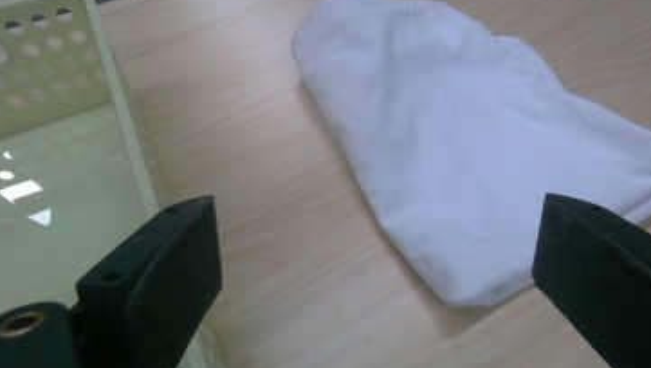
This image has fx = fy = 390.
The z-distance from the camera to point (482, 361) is 7.4 inches.
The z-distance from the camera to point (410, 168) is 9.4 inches.
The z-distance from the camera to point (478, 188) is 9.0 inches.
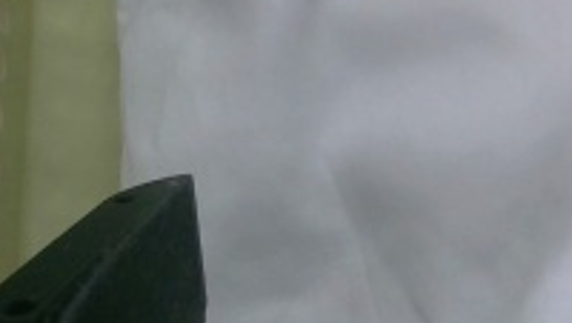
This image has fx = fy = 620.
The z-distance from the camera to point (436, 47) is 5.9 inches.
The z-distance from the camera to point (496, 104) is 5.7 inches.
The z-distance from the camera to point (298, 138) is 5.8 inches.
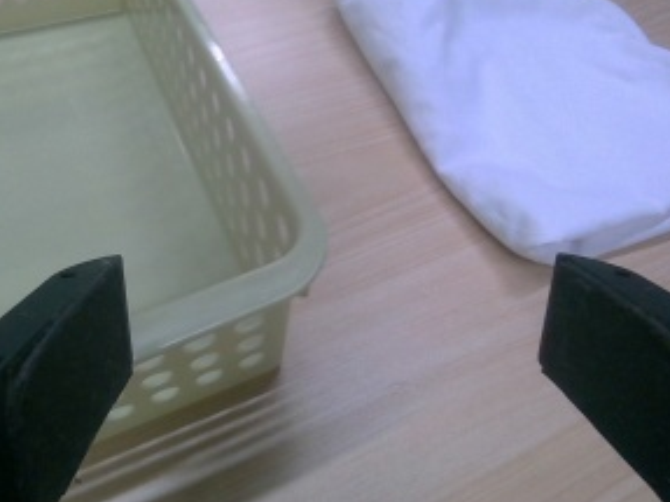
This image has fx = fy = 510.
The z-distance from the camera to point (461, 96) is 10.6 inches.
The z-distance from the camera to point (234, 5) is 13.2 inches.
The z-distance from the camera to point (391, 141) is 10.8 inches.
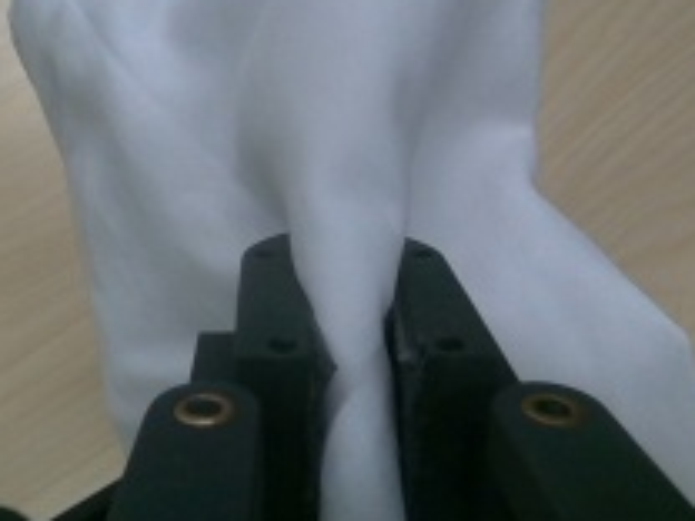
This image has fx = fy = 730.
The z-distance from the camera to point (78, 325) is 10.7 inches.
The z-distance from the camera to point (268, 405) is 3.1 inches.
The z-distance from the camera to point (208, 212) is 5.0 inches.
